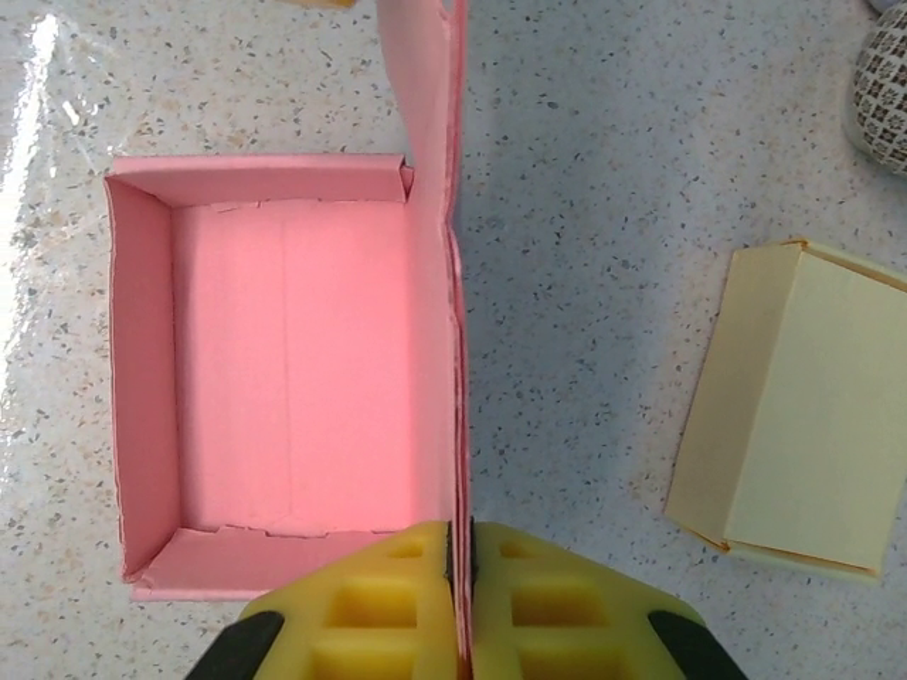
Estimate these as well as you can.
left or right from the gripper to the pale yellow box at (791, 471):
right
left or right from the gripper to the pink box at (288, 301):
left
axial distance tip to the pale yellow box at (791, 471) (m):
0.141
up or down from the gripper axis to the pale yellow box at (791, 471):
down
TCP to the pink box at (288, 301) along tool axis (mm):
151
